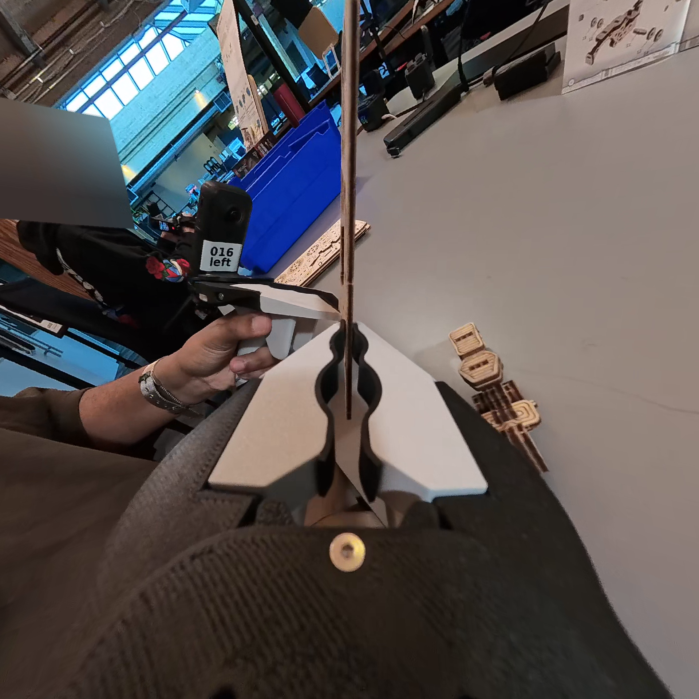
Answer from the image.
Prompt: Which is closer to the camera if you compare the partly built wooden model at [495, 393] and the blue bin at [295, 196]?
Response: the partly built wooden model

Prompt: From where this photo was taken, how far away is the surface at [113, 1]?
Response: approx. 401.7 centimetres

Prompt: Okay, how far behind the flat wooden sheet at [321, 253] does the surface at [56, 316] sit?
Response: approx. 46.1 centimetres

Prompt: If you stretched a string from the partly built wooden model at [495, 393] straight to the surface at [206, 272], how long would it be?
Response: approx. 27.9 centimetres

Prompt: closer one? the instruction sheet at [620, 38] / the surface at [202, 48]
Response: the instruction sheet at [620, 38]

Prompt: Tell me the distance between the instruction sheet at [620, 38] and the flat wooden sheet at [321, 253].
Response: approx. 35.2 centimetres

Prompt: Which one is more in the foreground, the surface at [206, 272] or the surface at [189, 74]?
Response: the surface at [206, 272]

